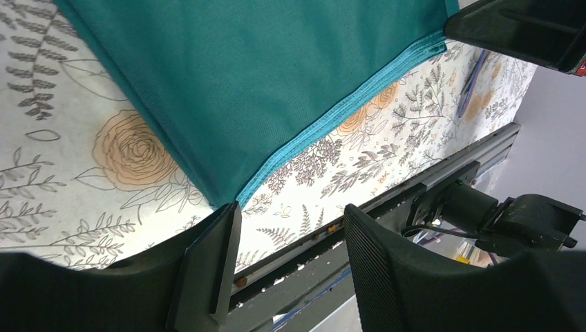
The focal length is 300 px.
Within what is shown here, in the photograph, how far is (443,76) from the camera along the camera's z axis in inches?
11.67

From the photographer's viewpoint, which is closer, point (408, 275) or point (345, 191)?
point (408, 275)

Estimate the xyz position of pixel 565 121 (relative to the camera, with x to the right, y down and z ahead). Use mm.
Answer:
(517, -91, 560)

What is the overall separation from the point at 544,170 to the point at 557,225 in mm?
347

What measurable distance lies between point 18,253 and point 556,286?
0.201ft

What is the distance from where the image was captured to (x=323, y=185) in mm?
242

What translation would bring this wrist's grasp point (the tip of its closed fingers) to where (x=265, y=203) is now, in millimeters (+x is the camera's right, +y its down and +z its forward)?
(-18, 5, 56)

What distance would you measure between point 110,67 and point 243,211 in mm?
113

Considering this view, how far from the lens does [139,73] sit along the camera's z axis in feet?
0.385

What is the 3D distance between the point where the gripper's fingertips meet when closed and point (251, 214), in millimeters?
60

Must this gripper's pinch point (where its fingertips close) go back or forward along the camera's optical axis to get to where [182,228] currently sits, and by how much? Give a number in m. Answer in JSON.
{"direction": "forward", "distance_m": 0.019}

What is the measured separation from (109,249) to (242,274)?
0.341ft

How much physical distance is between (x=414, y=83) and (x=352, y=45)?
0.341 ft

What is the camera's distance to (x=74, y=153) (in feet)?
0.389

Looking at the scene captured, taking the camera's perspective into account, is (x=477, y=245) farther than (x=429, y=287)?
Yes

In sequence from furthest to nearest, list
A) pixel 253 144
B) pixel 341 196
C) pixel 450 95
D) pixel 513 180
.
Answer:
pixel 513 180 → pixel 450 95 → pixel 341 196 → pixel 253 144

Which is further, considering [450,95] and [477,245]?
[477,245]

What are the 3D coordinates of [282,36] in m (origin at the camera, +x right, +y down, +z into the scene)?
(-0.006, -0.069, 0.154)

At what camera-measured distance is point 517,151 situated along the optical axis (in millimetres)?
637

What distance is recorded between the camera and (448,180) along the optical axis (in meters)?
0.433

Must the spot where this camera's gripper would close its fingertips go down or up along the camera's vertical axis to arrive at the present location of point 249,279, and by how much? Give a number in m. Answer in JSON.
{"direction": "down", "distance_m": 0.069}

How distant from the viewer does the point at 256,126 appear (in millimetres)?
167

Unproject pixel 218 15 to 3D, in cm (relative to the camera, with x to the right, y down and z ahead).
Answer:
(-3.3, -6.6, 12.7)

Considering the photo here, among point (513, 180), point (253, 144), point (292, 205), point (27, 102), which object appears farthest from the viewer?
point (513, 180)

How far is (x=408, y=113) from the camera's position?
0.283 meters

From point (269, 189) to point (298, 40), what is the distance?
9.5 cm

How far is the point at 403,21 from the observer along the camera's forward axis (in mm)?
211
